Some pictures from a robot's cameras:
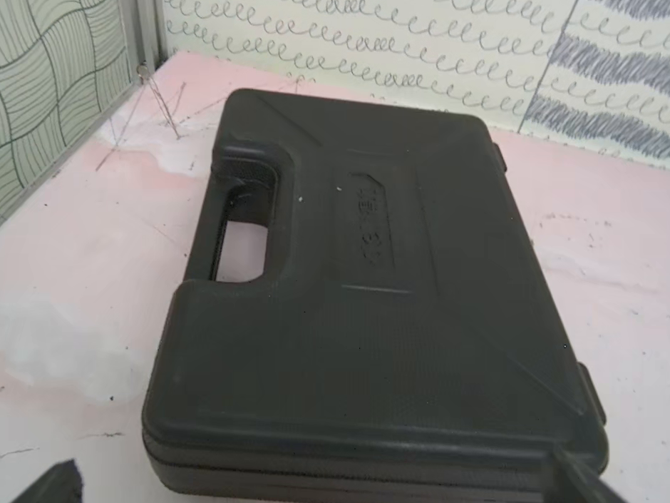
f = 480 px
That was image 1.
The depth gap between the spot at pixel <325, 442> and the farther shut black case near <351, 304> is 3.8 centimeters.
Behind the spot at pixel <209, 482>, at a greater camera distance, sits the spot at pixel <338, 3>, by 23.5 centimeters.
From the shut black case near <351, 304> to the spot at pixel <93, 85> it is 36.3 centimeters.
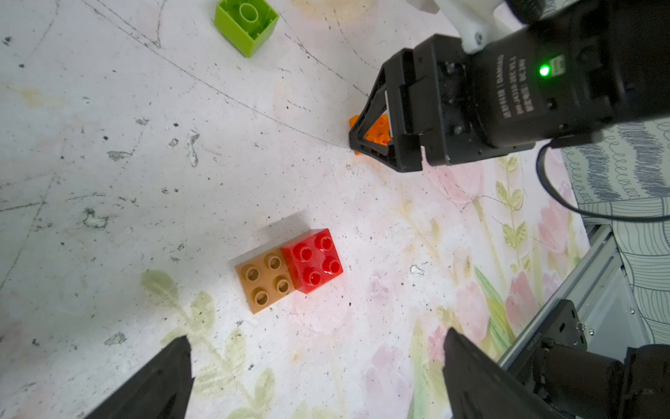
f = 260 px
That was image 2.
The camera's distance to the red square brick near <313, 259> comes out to 17.9 centimeters.
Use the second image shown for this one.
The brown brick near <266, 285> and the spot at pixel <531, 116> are 17.4 centimeters apart.
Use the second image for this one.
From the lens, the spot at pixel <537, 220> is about 38.3 centimeters away.
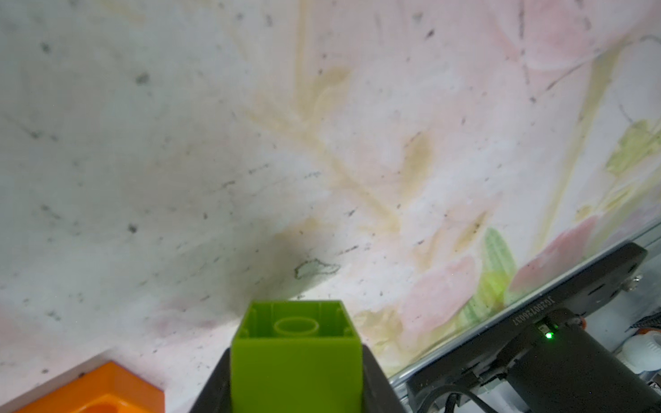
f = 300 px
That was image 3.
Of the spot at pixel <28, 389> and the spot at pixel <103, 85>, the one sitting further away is the spot at pixel <28, 389>.
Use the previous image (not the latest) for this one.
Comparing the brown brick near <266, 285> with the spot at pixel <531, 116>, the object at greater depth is the brown brick near <266, 285>.
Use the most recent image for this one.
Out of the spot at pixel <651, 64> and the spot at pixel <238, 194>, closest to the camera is the spot at pixel <238, 194>.
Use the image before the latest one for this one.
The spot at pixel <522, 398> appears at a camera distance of 6.9 centimeters.
